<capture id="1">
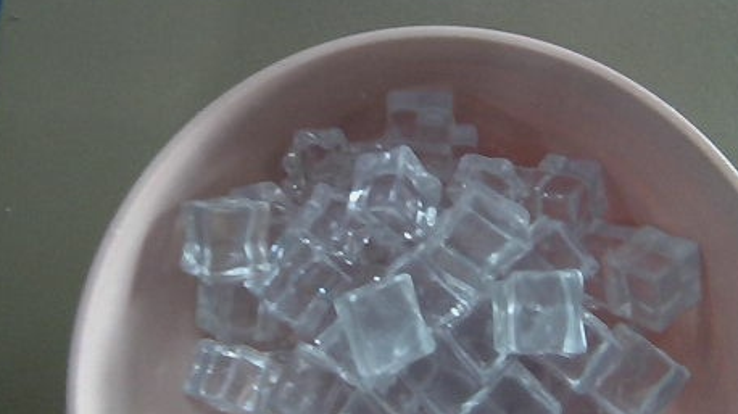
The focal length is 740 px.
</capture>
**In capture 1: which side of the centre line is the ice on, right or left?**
right

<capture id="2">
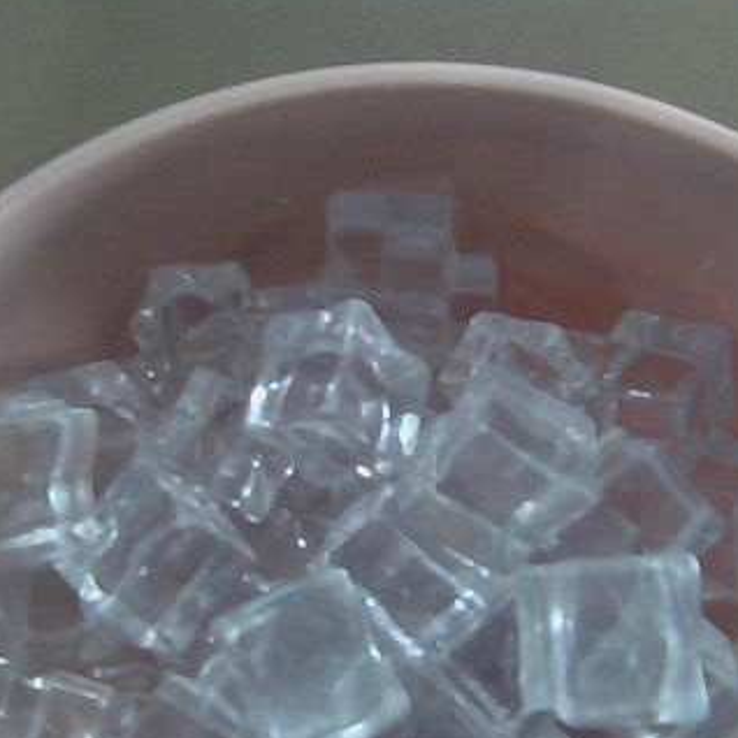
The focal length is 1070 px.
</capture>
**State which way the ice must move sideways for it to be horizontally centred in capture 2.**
left

